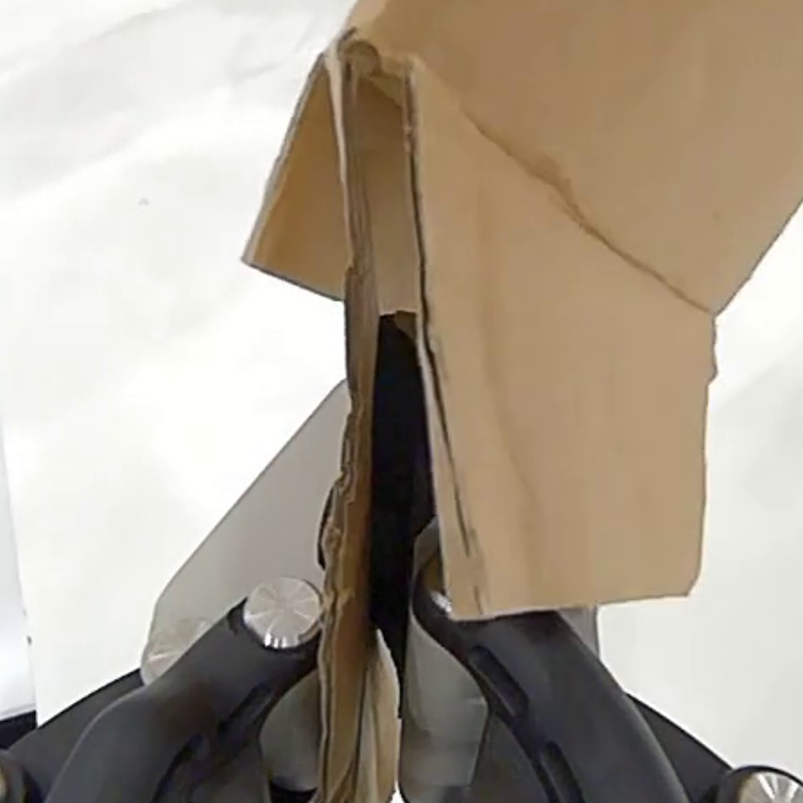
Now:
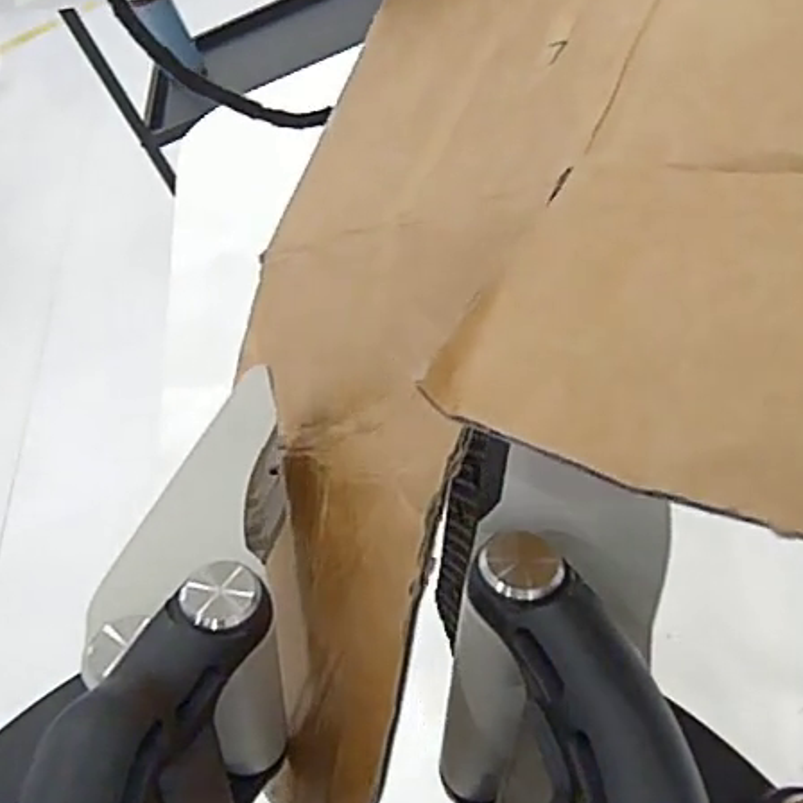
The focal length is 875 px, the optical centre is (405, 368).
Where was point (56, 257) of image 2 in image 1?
out of view
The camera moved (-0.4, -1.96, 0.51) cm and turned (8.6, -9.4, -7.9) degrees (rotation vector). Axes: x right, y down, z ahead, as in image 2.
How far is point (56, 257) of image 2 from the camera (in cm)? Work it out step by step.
Match in image 1: out of view, so can't triangulate
Depth by eye ≈ 175.3 cm
